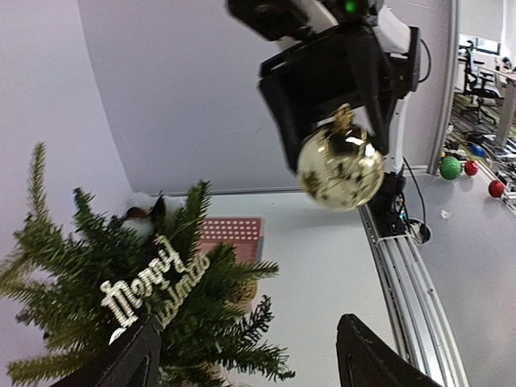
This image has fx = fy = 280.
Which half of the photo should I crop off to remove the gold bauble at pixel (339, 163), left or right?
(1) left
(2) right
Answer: 2
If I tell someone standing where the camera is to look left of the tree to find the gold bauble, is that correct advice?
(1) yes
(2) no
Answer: 2
